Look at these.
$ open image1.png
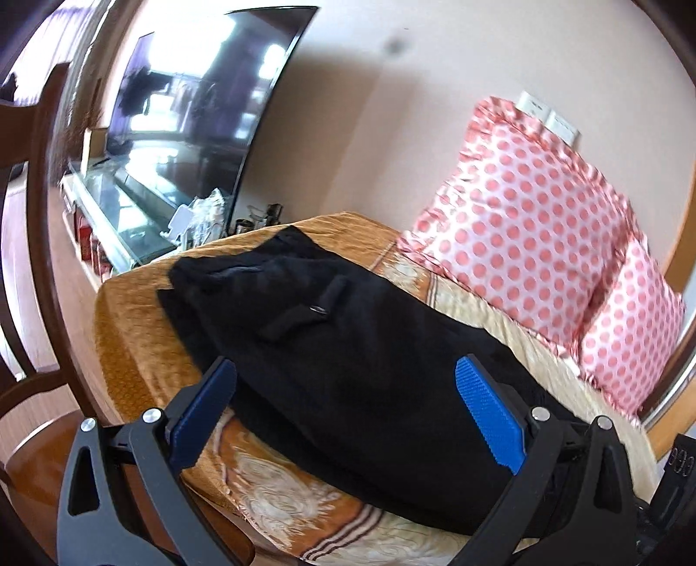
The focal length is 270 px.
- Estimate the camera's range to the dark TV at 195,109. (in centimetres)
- 61.3 centimetres
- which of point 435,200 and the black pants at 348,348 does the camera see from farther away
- point 435,200
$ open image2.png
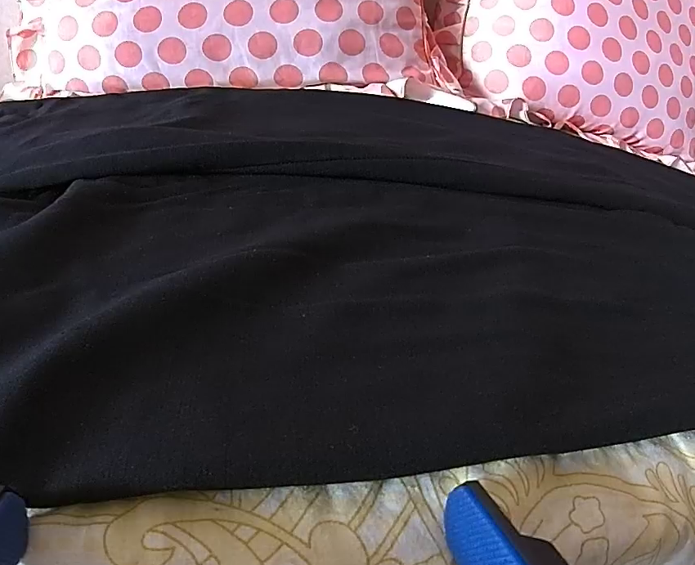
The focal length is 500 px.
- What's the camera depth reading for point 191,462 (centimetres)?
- 11.6 centimetres
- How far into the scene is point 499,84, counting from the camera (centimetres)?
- 52.7 centimetres
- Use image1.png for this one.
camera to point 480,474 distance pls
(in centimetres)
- 14.9 centimetres
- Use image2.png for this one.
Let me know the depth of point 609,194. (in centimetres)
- 30.6 centimetres
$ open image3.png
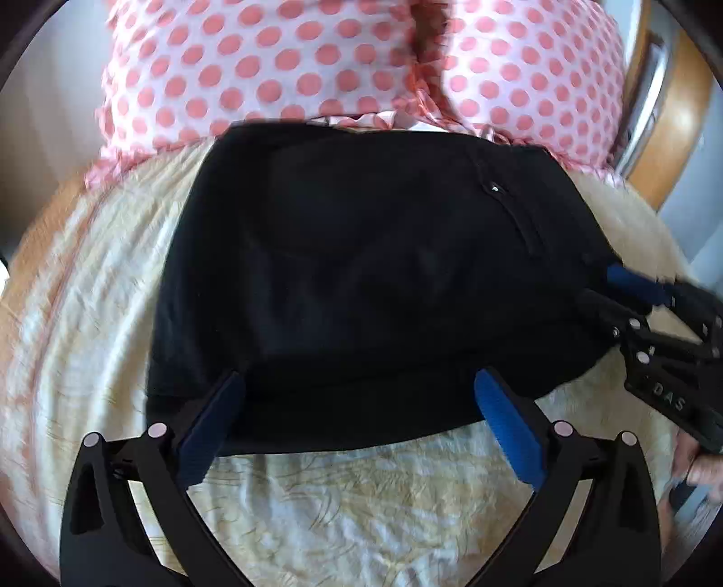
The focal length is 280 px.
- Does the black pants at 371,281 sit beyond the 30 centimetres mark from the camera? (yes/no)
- no
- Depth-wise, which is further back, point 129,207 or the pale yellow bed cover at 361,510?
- point 129,207
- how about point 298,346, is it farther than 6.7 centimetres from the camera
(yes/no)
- yes
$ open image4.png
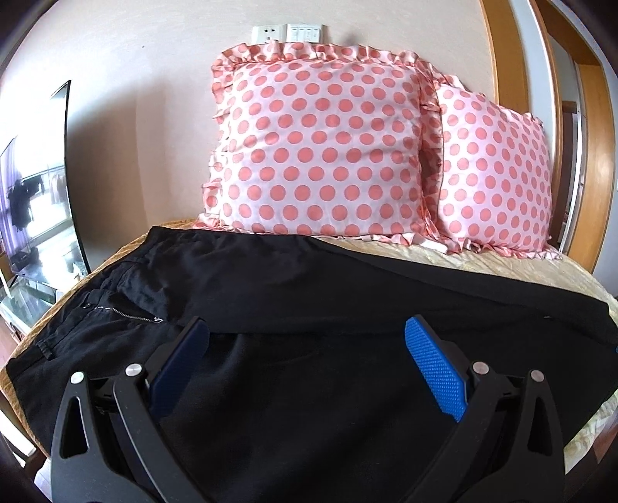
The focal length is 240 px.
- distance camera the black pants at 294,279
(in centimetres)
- 29.1 centimetres
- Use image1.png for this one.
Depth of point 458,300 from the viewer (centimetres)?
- 44.3 centimetres
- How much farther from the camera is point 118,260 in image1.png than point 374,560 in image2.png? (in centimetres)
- 50.8 centimetres
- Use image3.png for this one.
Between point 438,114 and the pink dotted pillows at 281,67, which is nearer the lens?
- the pink dotted pillows at 281,67
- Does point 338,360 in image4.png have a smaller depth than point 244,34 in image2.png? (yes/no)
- yes
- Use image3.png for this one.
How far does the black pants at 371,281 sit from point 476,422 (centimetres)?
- 8.8 centimetres
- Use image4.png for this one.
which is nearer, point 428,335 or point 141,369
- point 141,369
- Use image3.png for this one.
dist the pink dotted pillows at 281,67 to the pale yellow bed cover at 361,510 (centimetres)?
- 37.3 centimetres
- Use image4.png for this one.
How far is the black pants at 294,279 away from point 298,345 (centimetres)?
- 10.0 centimetres
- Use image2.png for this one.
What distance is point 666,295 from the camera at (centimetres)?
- 23.7 centimetres
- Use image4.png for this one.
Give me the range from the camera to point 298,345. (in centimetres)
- 20.7 centimetres
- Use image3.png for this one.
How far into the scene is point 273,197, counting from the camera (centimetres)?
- 16.2 centimetres
